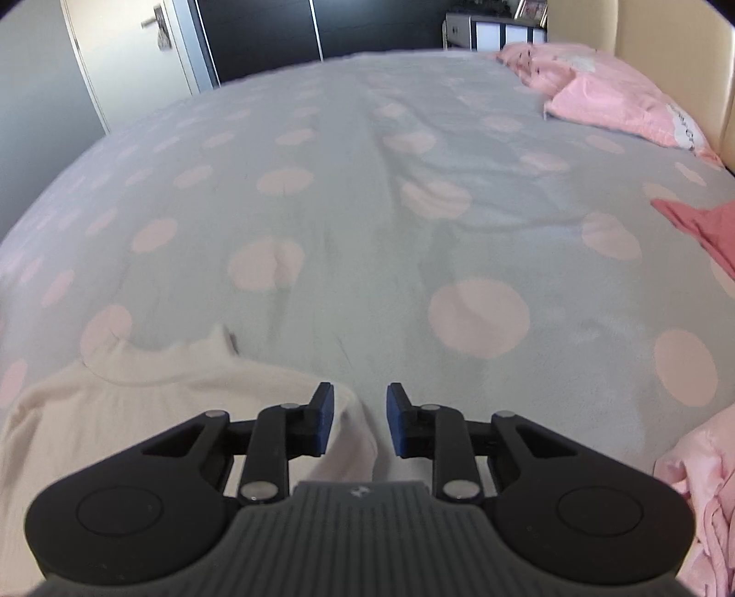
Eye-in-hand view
Operator: How far are the spot at pixel 373,411 and the dotted bedspread seen at 349,221 from each other? Tell me briefly.
Robot: Around 18.8 centimeters.
Operator: In this picture, how far from the camera is the spot at pixel 373,411? Tell me briefly.
Robot: Roughly 19.5 centimeters.
Operator: How far is the spot at pixel 265,150 away from the spot at pixel 389,194? Tell me briefly.
Robot: Roughly 25.0 centimeters in a straight line.
